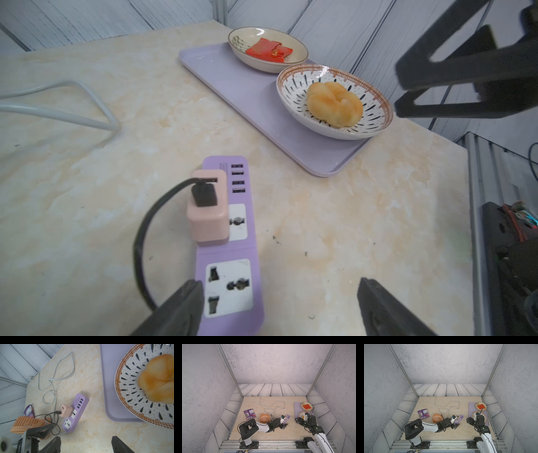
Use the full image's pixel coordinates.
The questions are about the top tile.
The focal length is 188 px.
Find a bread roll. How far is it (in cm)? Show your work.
Position in the image: (335, 107)
Edge pixels: (307, 89), (361, 118)
Size in pixels = √((361 − 307)² + (118 − 89)²) = 61 px
Physical size ≈ 9.7 cm
Depth = focal length × physical size / size in pixels = 188 × 9.7 / 61 = 29.9 cm
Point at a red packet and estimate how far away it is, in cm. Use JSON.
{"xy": [269, 50], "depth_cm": 41.0}
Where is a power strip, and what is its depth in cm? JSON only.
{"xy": [227, 253], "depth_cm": 14.3}
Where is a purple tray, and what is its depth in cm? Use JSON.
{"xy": [247, 96], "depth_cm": 32.5}
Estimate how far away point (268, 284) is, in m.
0.165
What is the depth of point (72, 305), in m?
0.134
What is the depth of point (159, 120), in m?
0.259
